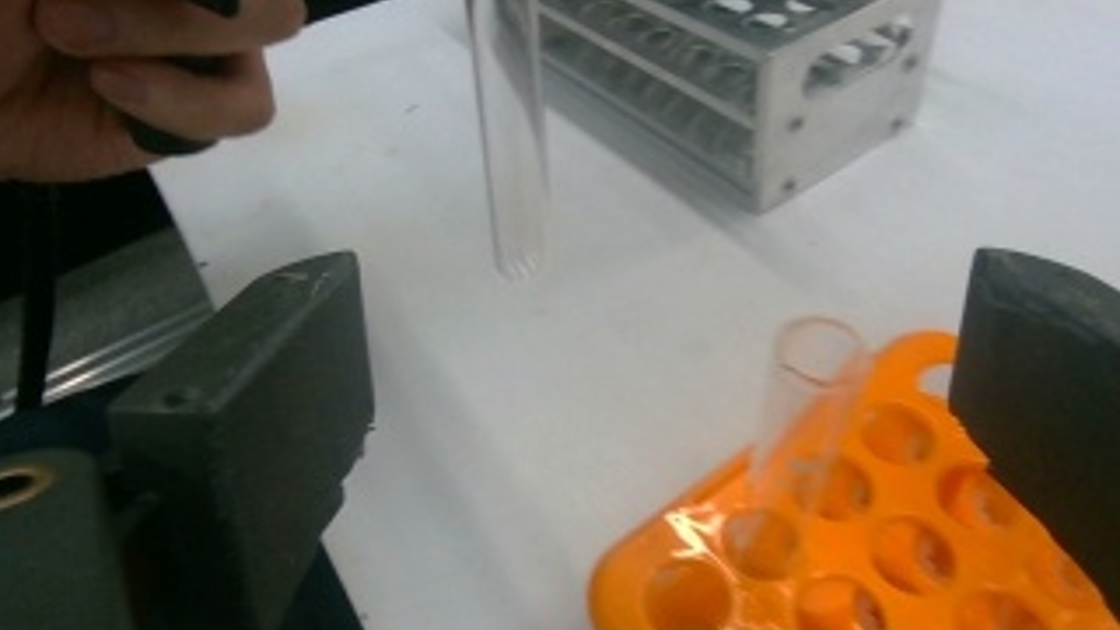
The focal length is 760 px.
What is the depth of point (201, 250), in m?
0.348
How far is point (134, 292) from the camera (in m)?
1.284
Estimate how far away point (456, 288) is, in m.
0.312
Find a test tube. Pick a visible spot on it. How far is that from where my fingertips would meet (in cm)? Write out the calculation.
Where the fingertips would meet: pixel (668, 345), depth ~ 11.2 cm
Test tube: pixel (824, 358), depth ~ 12.3 cm
Ahead = object depth - fingertip depth = 12.3 - 11.2 = 1.1 cm
Right of the fingertips ~ 2.6 cm
Down from the fingertips ~ 0.3 cm
Total distance = sqrt(ahead**2 + right**2 + down**2) = sqrt(1.1**2 + 2.6**2 + 0.3**2) = 2.8 cm
